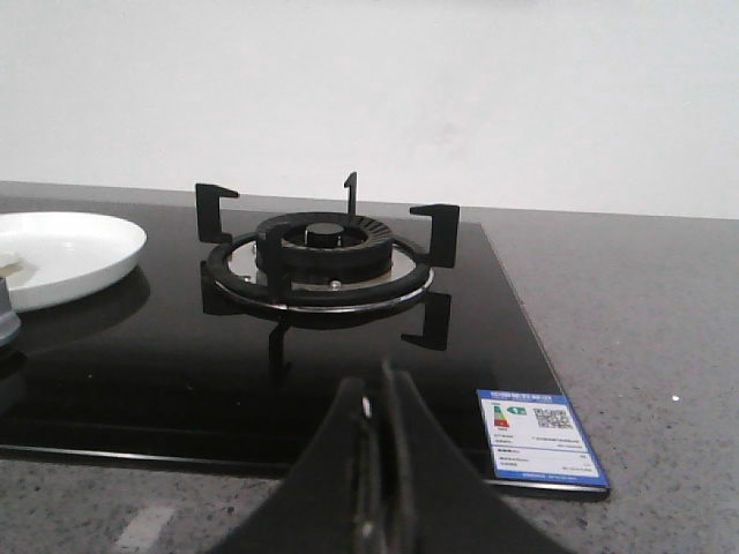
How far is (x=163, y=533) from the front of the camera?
210mm

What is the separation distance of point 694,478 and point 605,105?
1.741 feet

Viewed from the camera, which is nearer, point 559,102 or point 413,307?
point 413,307

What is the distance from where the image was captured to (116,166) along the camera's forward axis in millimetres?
723

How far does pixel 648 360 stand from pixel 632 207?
0.424 m

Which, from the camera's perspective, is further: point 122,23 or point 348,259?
point 122,23

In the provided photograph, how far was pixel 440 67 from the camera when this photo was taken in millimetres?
668

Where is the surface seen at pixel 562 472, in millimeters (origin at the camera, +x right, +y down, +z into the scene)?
(83, 88, 241)

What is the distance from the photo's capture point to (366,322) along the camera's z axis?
0.374 meters

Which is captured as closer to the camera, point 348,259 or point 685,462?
point 685,462

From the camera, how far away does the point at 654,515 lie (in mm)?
230

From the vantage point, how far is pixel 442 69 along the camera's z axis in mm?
669

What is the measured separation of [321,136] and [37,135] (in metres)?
0.352

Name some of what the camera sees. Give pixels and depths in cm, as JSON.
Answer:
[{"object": "blue energy label", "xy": [537, 436], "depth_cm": 26.4}]

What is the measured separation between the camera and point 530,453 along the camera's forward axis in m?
0.253

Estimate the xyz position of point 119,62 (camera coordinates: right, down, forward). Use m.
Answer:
(-0.291, -0.237, 0.676)

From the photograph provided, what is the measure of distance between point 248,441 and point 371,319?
14.1cm

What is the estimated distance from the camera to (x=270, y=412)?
0.276 m
